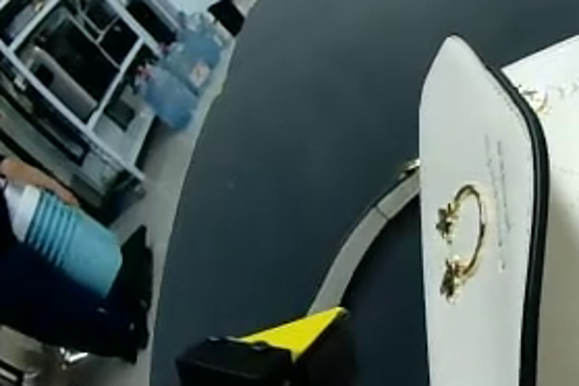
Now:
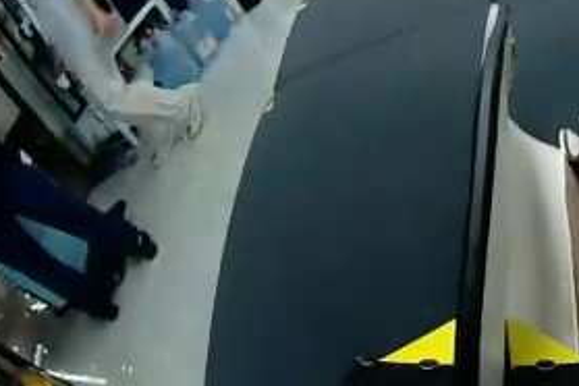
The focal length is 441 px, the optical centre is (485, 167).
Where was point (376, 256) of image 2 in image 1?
[295, 197]
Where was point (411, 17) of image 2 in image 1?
out of view
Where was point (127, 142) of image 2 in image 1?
[134, 178]
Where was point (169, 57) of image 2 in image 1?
[164, 89]
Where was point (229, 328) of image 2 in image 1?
[176, 298]
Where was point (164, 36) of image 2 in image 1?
[157, 70]
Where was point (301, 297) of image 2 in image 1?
[232, 253]
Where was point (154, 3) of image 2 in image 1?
[143, 40]
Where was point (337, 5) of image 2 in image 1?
out of view
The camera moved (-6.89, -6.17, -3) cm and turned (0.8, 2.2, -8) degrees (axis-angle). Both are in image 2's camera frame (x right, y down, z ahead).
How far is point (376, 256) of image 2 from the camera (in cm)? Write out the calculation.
In image 1: (295, 197)
Lens distortion: too large to triangulate
Depth by eye ≈ 32.2 cm
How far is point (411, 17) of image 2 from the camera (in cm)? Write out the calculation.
In image 1: out of view, so can't triangulate
Depth by eye ≈ 53.3 cm
